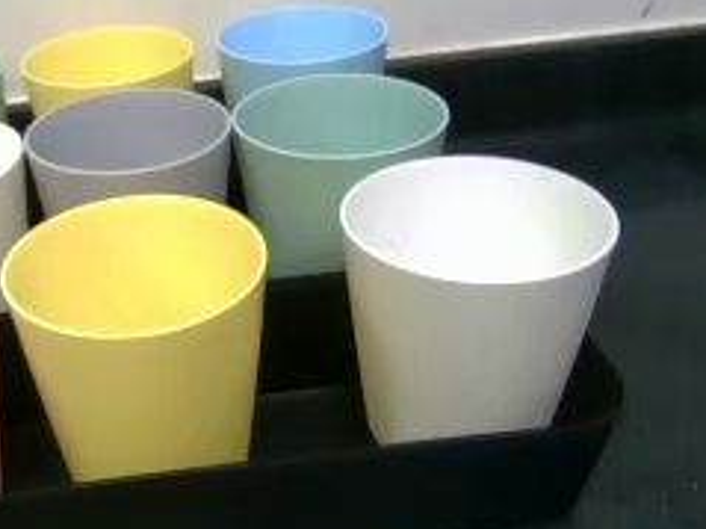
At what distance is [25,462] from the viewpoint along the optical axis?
303 millimetres

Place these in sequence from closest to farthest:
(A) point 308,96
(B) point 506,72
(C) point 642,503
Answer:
(C) point 642,503
(A) point 308,96
(B) point 506,72

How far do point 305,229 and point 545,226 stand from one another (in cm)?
8.2

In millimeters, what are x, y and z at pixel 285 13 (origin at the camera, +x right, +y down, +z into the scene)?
(-31, -111, 429)

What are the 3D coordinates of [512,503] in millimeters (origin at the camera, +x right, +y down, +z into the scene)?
(45, 71, 295)

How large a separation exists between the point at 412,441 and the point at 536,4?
1.057 feet

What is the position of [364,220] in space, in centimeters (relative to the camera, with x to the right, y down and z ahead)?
(0.2, -1.3, 29.0)

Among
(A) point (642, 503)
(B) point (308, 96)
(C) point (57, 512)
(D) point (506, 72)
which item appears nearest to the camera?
(C) point (57, 512)

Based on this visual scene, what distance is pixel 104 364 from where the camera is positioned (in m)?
0.23

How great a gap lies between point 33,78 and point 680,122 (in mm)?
345

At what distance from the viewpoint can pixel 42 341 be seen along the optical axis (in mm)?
236

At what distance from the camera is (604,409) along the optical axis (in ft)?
0.97

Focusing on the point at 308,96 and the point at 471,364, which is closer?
the point at 471,364

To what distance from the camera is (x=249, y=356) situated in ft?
0.87

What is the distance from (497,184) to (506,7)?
250 millimetres

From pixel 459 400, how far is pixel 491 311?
32 mm

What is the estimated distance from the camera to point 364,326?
0.28m

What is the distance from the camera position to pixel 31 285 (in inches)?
10.41

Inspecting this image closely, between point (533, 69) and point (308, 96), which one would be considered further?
point (533, 69)

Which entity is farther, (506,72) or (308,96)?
(506,72)

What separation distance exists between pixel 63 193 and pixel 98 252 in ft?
0.14

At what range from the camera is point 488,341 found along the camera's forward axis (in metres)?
0.27

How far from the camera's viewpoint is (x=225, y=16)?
478 mm
